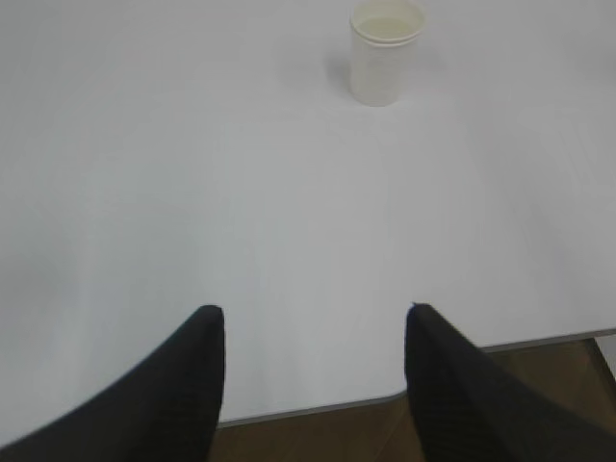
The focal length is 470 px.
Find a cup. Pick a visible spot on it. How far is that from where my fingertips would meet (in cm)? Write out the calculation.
Where the fingertips would meet: at (316, 339), depth ≈ 12.0 cm
Cup: at (384, 50), depth ≈ 42.6 cm
Forward = object depth - fingertip depth = 42.6 - 12.0 = 30.6 cm
Right of the fingertips ≈ 6.6 cm
Down from the fingertips ≈ -17.9 cm
Distance = √(forward² + right² + down²) = √(30.6² + 6.6² + (-17.9)²) = 36.1 cm
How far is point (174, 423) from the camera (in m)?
0.083
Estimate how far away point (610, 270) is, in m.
0.399
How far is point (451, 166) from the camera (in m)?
0.461
